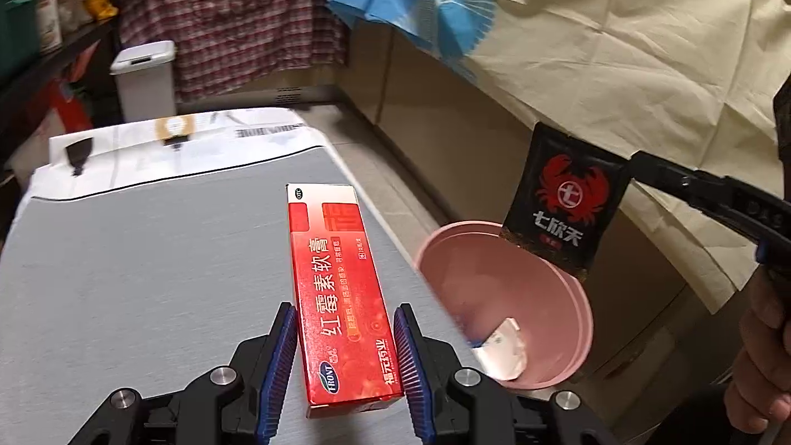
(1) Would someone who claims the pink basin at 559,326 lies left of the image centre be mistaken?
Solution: yes
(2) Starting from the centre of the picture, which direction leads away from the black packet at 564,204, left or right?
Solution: left
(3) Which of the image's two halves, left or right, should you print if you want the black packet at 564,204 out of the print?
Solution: left
